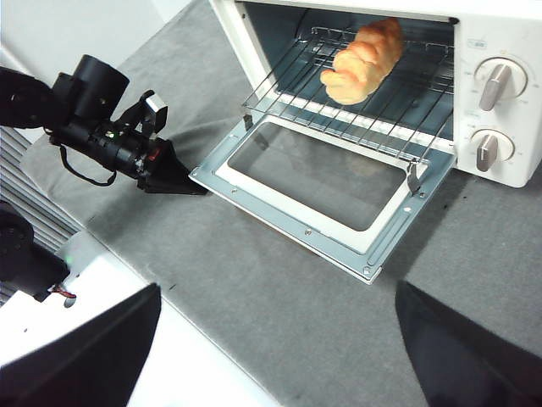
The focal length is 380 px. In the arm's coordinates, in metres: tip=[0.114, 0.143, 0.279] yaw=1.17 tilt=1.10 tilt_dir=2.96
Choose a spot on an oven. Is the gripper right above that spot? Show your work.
Oven: pixel (500, 43)
Where the gripper would land: below the image
Gap right in the image ~ 0.133 m
Gap up in the image ~ 0.199 m
Image right, in the arm's axes = (cos(yaw), sin(yaw)) = (cos(1.17), sin(1.17)) = (0.390, 0.921)
Image up, in the arm's axes = (-sin(yaw), cos(yaw)) = (-0.921, 0.390)
Move = gap right * image right + gap up * image up = 0.133 * (0.390, 0.921) + 0.199 * (-0.921, 0.390) = (-0.131, 0.200) m
Goal = tip + move = (0.114, 0.143) + (-0.131, 0.200) = (-0.017, 0.343) m
Distance to move = sqrt((-0.131)**2 + 0.200**2) = 0.239 m
Lined up (within 0.02 m)? 0.239 >= 0.02, so no
